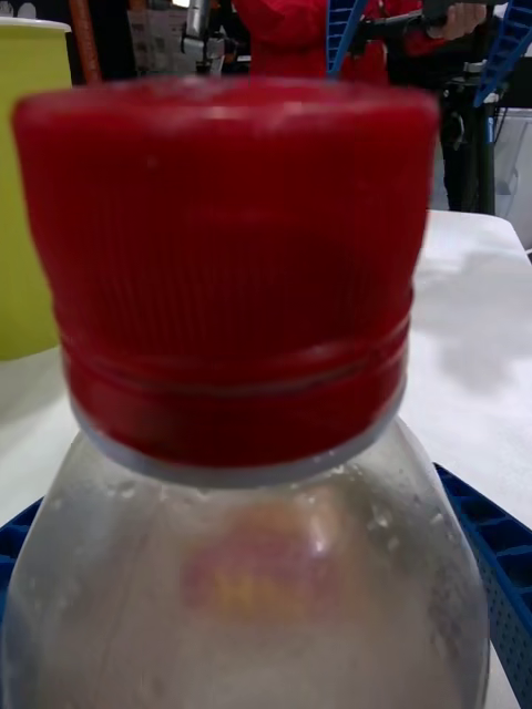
How far is the surface at (481, 189) from me, looking through this camera? No need to be exact. Maybe 1152 mm.
Estimate how far the surface at (52, 383) lies from the surface at (419, 307) in the physical scene. No need to be exact. They're about 342 mm apart.
What's the camera depth reading for the surface at (498, 349)? No need to be exact. I'd estimate 375 mm.
Which is farther from the spot the photo was taken from, the surface at (42, 473) or the surface at (52, 383)? The surface at (52, 383) is the more distant one.
How far from the camera would you say the surface at (499, 268) is? No need to be exact. Close to 517 mm.
